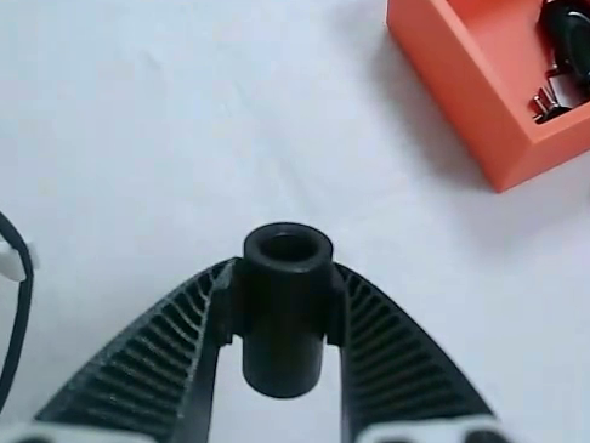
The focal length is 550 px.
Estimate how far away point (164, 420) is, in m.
0.083
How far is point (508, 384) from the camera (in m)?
0.207
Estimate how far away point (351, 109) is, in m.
0.255
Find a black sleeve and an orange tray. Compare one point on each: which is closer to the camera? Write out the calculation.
Black sleeve: at (284, 325), depth ≈ 13.0 cm
Orange tray: at (508, 50), depth ≈ 25.5 cm
Compare the depths: 13.0 < 25.5
Closer to the camera: black sleeve
